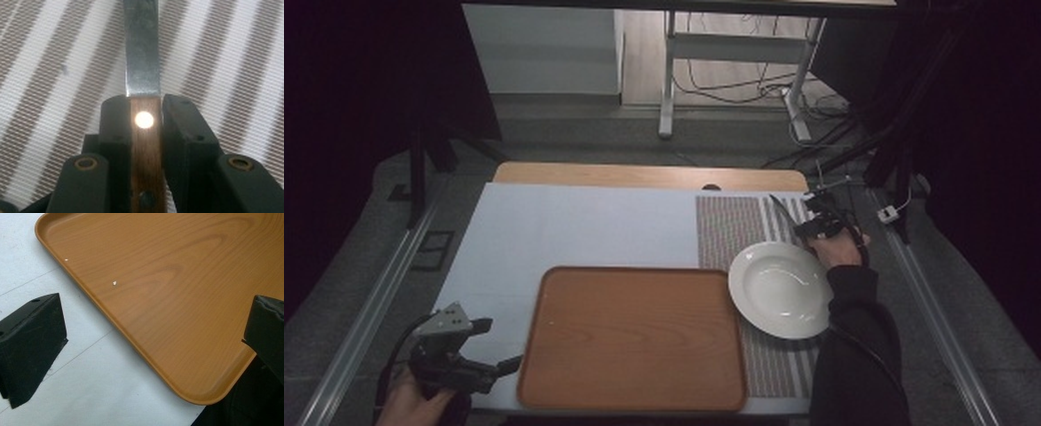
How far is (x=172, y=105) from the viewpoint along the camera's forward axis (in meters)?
0.092

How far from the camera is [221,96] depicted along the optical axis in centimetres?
13.7

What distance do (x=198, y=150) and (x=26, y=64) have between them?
9.6 cm

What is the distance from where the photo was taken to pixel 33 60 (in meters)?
0.133

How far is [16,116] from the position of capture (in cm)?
12.7

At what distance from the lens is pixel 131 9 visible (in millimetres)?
97

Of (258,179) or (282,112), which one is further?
(282,112)

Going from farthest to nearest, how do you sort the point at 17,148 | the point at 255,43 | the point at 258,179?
the point at 255,43
the point at 17,148
the point at 258,179

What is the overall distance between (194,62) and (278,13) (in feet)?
0.170

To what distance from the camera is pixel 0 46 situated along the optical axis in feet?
0.438

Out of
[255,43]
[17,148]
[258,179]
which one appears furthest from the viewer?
[255,43]

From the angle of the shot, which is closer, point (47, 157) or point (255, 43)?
point (47, 157)

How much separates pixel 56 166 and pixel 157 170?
0.189 ft

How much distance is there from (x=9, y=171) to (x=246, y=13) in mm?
137

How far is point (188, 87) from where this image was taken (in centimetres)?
13.7

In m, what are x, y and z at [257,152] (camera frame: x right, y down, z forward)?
(0.052, 0.021, 0.133)

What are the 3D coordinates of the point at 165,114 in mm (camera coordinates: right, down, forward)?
(7, 2, 92)

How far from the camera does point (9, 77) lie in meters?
0.130

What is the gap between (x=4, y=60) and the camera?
0.433 feet

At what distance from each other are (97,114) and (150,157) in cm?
5.0

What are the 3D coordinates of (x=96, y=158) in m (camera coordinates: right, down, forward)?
(-0.012, 0.013, 0.071)

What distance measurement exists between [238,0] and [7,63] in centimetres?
12.0

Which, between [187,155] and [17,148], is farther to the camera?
[17,148]
